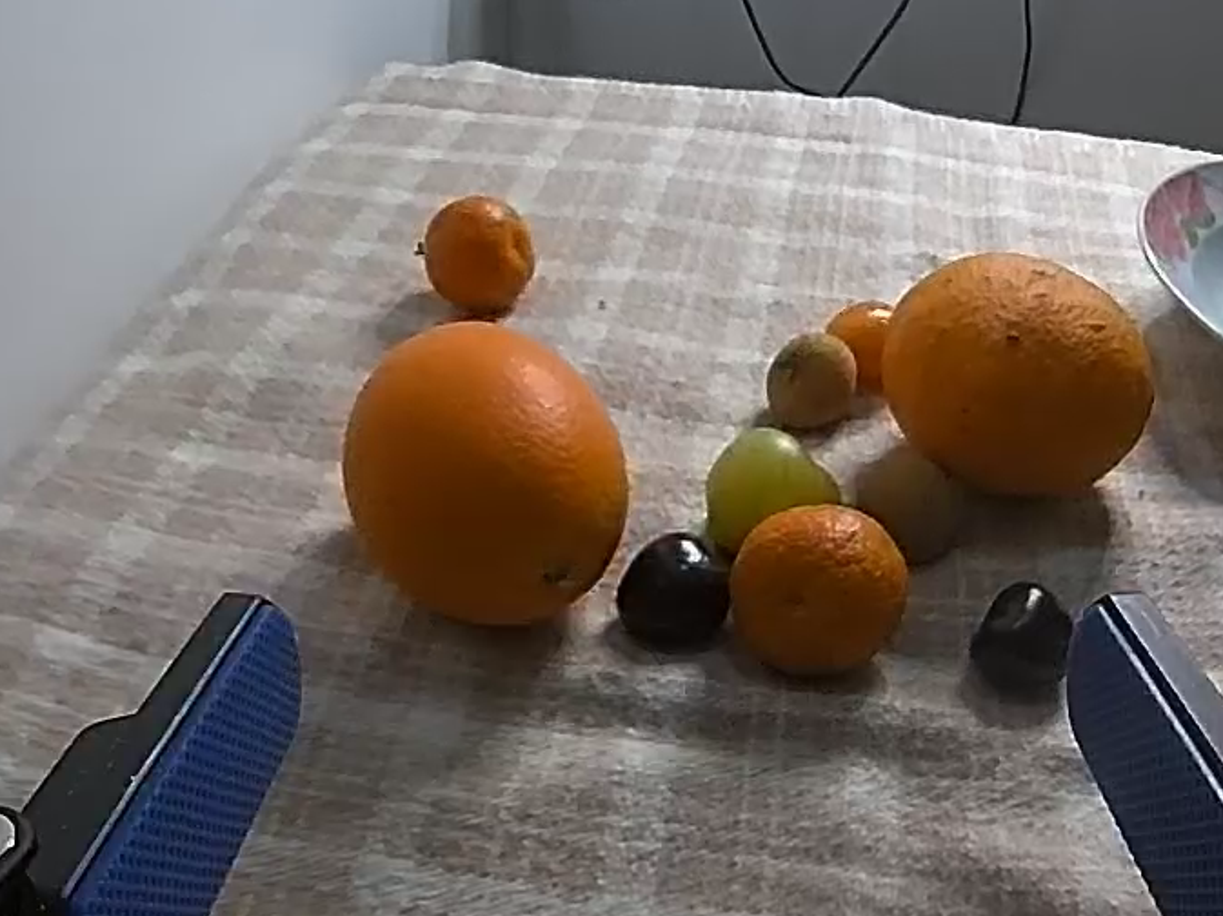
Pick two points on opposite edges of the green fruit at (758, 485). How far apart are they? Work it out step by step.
Physical size ≈ 3.1 cm
Endpoints: (701, 516), (813, 456)
Size in the image = √((813 - 701)² + (516 - 456)²) = 127 px
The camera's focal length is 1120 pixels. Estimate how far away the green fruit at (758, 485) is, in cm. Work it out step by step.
Depth = focal length × physical size / size in the image = 1120 × 3.1 / 127 = 27.3 cm
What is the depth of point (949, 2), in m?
0.74
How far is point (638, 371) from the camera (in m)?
0.34
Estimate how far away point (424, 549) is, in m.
0.23
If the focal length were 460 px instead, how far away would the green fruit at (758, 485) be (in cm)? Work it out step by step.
Depth = focal length × physical size / size in the image = 460 × 3.1 / 127 = 11.2 cm
